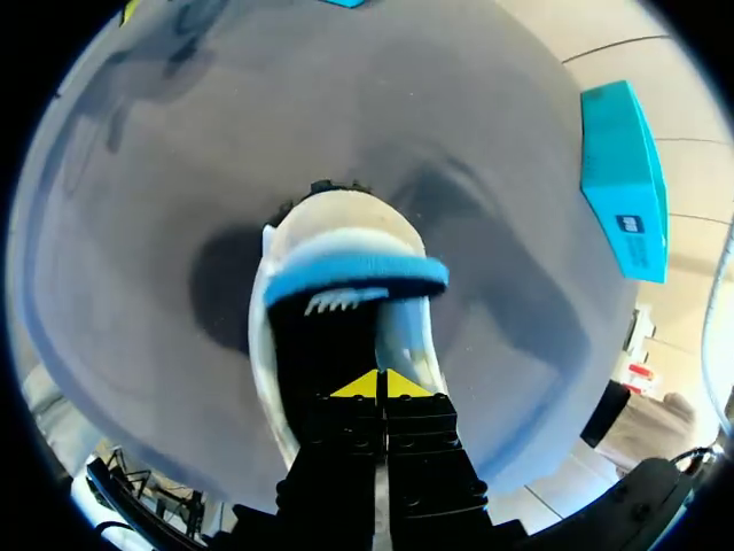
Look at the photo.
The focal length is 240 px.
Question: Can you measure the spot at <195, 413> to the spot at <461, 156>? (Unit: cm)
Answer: I get 35.5 cm.

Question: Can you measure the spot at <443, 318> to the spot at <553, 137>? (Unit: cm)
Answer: I get 31.0 cm.

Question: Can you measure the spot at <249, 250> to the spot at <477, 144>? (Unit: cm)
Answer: I get 22.8 cm.

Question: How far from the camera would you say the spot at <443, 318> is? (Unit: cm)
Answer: Somewhere near 21.6 cm.

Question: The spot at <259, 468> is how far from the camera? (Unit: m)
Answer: 0.182 m, roughly.

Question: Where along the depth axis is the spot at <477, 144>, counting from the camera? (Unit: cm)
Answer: 19.9 cm.

